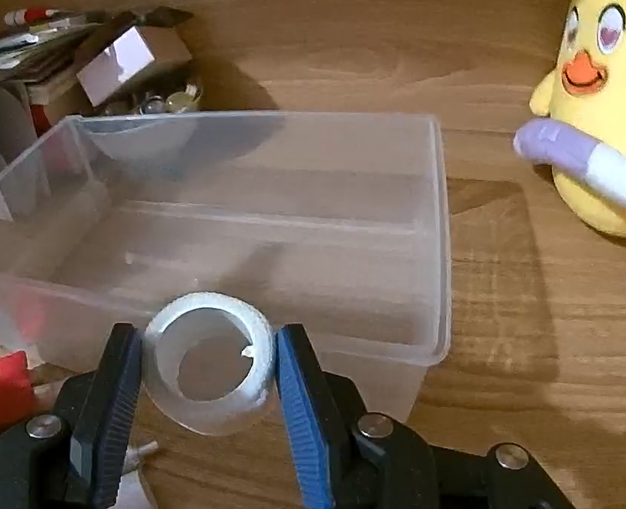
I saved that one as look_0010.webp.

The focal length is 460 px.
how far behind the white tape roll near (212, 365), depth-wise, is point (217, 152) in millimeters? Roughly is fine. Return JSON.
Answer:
{"estimate_mm": 160}
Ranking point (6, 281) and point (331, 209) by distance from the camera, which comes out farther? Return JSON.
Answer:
{"estimate": "point (331, 209)"}
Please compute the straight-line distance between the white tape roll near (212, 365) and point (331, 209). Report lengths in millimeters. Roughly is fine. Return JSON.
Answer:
{"estimate_mm": 189}
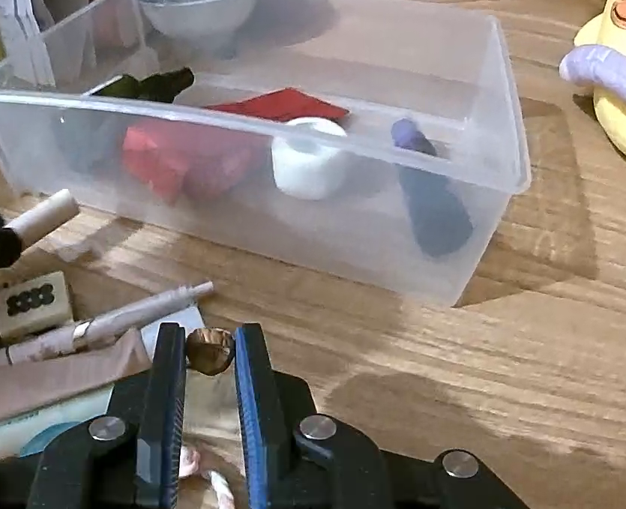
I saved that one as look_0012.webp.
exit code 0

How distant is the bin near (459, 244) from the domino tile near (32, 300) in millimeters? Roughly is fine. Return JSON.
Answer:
{"estimate_mm": 173}
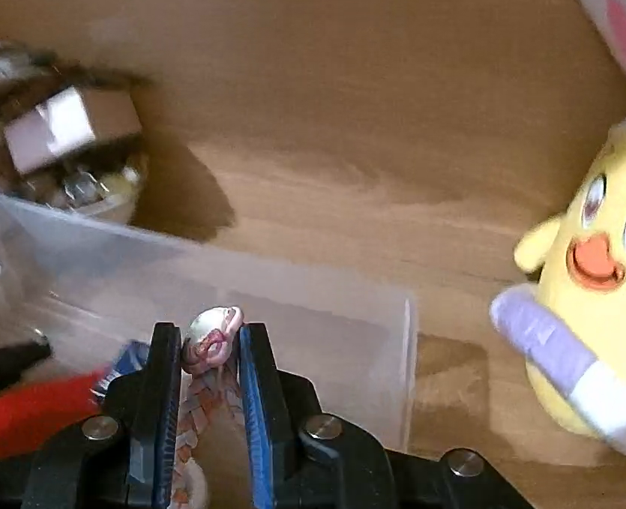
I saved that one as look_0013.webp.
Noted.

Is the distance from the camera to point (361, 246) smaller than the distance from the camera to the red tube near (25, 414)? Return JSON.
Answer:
{"estimate": false}
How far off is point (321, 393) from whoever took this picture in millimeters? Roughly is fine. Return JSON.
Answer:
{"estimate_mm": 250}
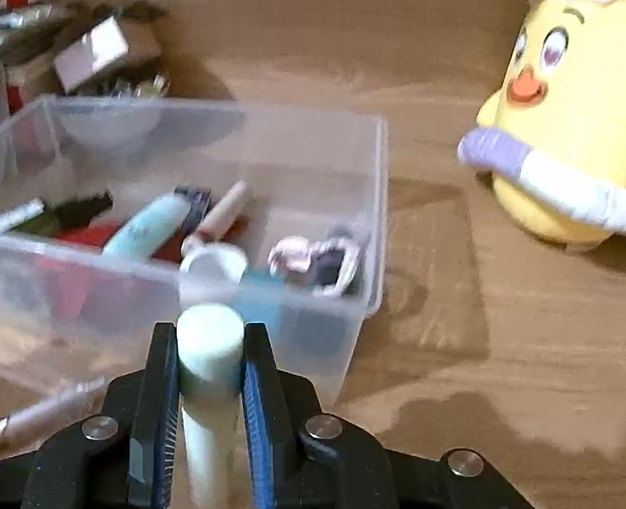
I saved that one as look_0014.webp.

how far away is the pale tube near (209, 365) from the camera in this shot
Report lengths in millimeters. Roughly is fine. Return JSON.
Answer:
{"estimate_mm": 103}
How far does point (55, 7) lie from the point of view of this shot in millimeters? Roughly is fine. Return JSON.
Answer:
{"estimate_mm": 325}
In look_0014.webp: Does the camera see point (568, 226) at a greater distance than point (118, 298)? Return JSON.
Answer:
{"estimate": true}
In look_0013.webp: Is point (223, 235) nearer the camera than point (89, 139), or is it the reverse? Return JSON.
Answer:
{"estimate": "point (89, 139)"}
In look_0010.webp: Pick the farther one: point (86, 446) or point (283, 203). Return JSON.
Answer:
{"estimate": "point (283, 203)"}
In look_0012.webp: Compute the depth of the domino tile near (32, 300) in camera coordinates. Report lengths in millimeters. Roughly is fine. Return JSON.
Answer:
{"estimate_mm": 170}
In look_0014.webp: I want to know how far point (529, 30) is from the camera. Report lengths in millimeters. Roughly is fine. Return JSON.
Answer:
{"estimate_mm": 266}
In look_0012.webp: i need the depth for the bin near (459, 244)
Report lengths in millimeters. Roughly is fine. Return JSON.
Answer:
{"estimate_mm": 167}
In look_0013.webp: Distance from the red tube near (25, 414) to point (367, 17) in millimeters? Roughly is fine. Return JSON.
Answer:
{"estimate_mm": 290}
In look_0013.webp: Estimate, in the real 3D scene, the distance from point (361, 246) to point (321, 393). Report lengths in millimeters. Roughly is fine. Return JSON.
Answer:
{"estimate_mm": 136}
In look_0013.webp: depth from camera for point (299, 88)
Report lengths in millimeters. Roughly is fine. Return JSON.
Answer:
{"estimate_mm": 295}
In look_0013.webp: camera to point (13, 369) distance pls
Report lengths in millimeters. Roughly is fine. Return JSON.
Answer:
{"estimate_mm": 191}
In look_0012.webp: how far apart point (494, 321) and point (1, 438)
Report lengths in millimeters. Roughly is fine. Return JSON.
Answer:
{"estimate_mm": 202}
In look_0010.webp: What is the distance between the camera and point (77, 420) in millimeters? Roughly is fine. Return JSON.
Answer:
{"estimate_mm": 74}
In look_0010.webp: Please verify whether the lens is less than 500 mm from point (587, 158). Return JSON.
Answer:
{"estimate": true}
